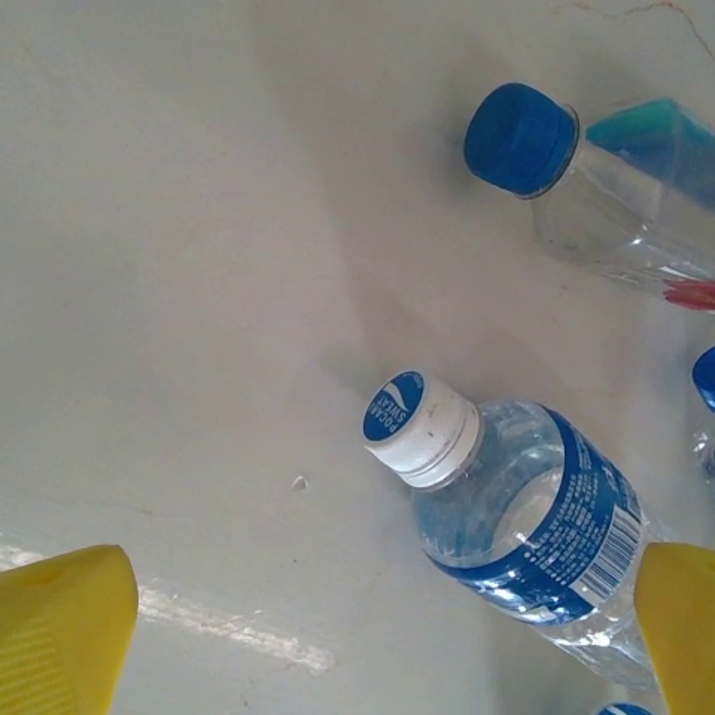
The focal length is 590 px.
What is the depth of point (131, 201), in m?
0.163
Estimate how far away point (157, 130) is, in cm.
16.3
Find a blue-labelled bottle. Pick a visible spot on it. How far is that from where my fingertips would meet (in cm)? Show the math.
Where the fingertips would meet: at (384, 574), depth ≈ 9.4 cm
Blue-labelled bottle: at (531, 522), depth ≈ 16.5 cm
Forward = object depth - fingertip depth = 16.5 - 9.4 = 7.1 cm
Right of the fingertips ≈ 4.3 cm
Down from the fingertips ≈ 1.2 cm
Total distance = sqrt(forward^2 + right^2 + down^2) = sqrt(7.1^2 + 4.3^2 + 1.2^2) = 8.4 cm
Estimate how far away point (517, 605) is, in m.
0.181
